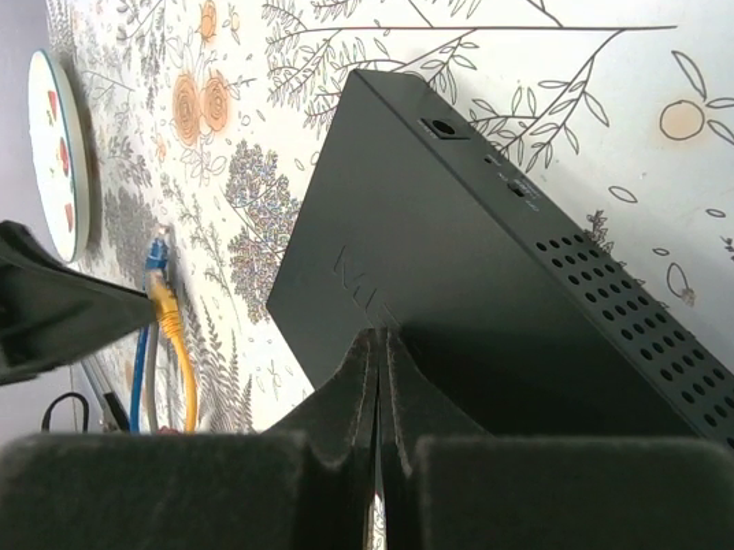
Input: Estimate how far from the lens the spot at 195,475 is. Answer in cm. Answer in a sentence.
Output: From the lens, the spot at 195,475 is about 3.3 centimetres away.
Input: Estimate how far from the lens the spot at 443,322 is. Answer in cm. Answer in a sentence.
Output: From the lens, the spot at 443,322 is about 12.9 centimetres away.
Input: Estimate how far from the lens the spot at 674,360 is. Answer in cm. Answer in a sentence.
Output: From the lens, the spot at 674,360 is about 10.0 centimetres away.
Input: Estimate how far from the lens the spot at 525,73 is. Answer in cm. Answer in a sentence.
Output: From the lens, the spot at 525,73 is about 13.2 centimetres away.
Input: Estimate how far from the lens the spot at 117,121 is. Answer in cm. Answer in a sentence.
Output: From the lens, the spot at 117,121 is about 41.2 centimetres away.
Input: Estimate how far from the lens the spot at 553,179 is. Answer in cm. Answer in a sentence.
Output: From the lens, the spot at 553,179 is about 13.1 centimetres away.
